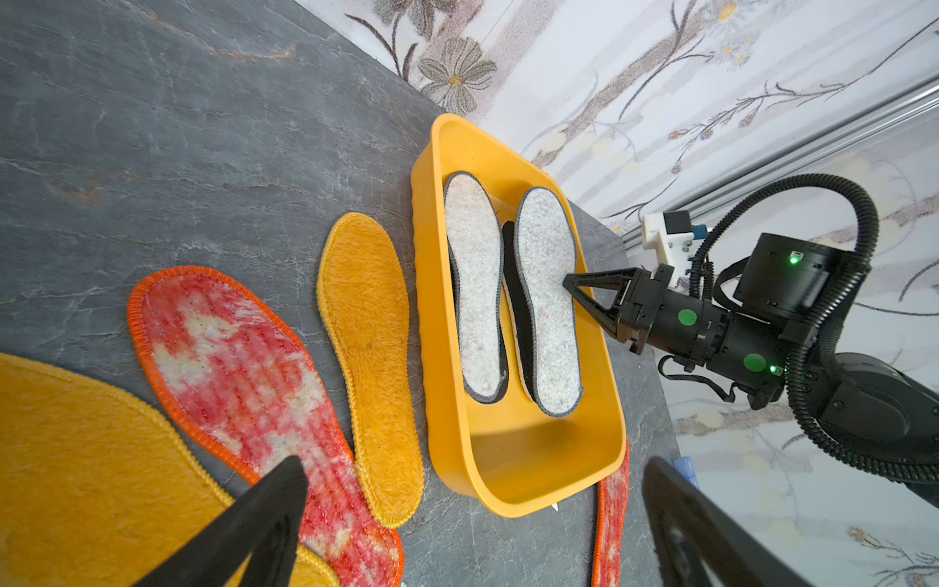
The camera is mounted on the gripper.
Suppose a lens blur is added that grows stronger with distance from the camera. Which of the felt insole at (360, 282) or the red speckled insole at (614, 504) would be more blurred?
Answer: the red speckled insole
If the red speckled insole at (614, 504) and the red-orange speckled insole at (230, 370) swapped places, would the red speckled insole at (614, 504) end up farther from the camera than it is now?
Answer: no
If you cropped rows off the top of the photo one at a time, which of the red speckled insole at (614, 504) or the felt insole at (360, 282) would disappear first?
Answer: the felt insole
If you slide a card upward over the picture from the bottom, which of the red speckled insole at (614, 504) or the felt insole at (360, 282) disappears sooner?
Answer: the red speckled insole
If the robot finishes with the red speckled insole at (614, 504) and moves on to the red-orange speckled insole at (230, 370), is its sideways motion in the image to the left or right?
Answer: left
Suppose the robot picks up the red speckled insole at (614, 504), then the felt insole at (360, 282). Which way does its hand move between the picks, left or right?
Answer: left
